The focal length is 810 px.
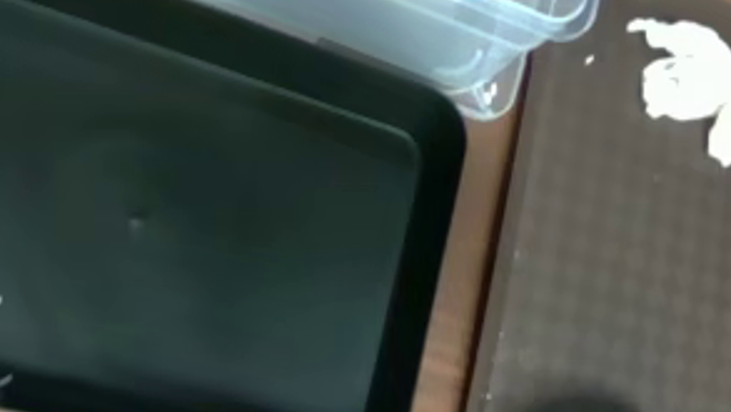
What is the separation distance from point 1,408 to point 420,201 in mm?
206

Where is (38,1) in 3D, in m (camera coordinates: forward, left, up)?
(0.391, 0.148, 0.094)

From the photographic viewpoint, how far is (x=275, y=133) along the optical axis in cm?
40.7

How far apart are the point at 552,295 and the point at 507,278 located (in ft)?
0.089

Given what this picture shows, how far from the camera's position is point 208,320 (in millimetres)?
377

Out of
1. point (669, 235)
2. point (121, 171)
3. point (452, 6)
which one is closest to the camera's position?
point (452, 6)

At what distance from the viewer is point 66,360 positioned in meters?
0.360

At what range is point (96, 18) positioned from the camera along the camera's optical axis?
15.50 inches

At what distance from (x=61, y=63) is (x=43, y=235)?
0.264 feet

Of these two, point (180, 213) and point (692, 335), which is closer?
point (180, 213)

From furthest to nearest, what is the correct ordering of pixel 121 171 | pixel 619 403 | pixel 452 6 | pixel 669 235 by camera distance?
pixel 669 235 → pixel 619 403 → pixel 121 171 → pixel 452 6

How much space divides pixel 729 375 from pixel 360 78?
26.5cm

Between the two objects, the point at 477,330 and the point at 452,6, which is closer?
the point at 452,6

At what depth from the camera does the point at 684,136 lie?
18.55 inches

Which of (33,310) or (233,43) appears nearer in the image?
(33,310)

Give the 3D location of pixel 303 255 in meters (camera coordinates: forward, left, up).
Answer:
(0.395, 0.028, -0.024)

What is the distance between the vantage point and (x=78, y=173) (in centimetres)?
37.9

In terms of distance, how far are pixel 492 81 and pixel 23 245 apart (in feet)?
0.799

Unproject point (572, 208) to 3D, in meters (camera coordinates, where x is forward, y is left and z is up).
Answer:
(0.439, -0.115, -0.001)

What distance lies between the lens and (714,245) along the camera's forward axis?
0.458 meters

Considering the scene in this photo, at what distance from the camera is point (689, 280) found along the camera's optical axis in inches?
17.63

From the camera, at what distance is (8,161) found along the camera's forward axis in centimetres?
37.3

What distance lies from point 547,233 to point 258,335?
0.531ft
